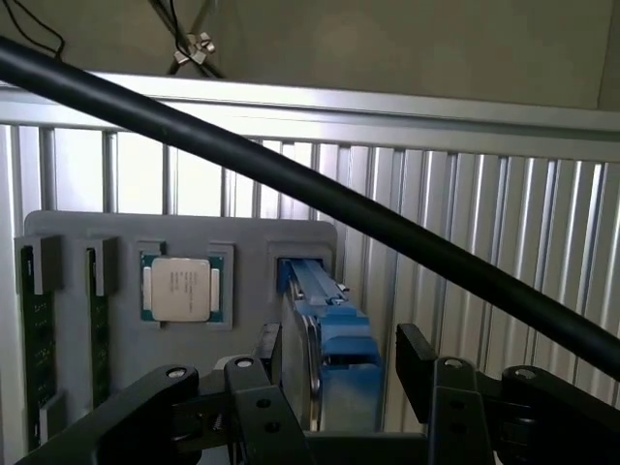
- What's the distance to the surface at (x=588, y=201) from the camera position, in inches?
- About 11.6 inches.
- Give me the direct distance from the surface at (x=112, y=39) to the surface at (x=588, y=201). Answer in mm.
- 1175 millimetres
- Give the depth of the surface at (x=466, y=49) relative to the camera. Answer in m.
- Looks like 1.122 metres.
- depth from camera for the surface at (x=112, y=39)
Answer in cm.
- 103.2 centimetres or so.
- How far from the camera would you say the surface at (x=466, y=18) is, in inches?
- Estimated at 44.0 inches.
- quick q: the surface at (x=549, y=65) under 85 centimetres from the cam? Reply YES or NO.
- NO
